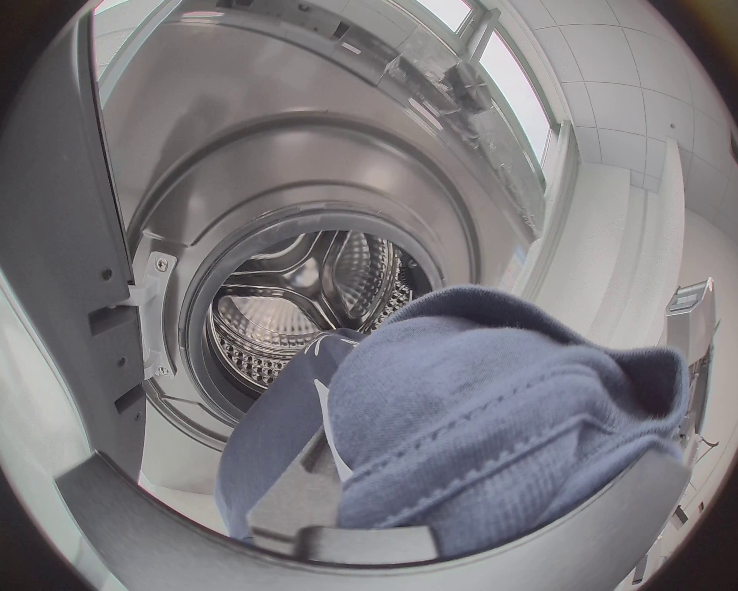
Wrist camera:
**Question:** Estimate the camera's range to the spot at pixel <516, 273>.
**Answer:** I'd estimate 32 centimeters.

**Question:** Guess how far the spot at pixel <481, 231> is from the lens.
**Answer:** 23 centimeters, roughly.

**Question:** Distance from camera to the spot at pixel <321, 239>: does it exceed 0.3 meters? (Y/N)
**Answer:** Y

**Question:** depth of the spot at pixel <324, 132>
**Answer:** It's 12 centimeters away.

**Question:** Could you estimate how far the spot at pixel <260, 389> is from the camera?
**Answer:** The depth is 28 centimeters.

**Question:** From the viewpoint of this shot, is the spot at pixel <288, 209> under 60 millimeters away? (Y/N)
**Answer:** N

